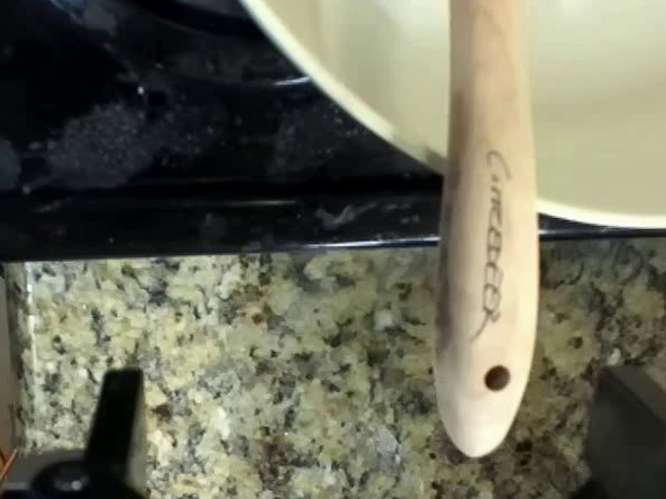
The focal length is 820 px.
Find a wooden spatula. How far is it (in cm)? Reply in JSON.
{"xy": [487, 197], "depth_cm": 17.9}
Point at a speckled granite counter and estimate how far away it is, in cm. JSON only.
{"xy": [281, 399], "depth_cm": 34.2}
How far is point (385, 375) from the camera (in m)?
0.35
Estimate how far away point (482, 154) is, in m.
0.18
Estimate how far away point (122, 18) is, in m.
0.24
